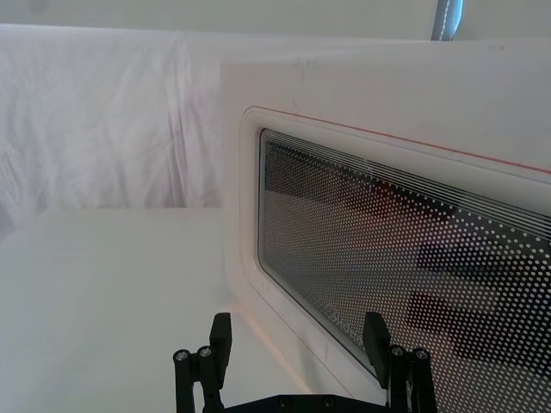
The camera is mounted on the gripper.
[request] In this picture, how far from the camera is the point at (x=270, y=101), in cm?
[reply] 24.3 cm
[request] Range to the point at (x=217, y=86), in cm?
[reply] 62.7 cm
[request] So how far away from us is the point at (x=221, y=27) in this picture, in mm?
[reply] 808 mm
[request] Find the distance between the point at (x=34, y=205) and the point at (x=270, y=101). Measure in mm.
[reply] 636 mm
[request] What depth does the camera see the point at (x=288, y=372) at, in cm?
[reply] 29.7 cm
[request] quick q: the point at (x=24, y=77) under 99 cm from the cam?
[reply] yes
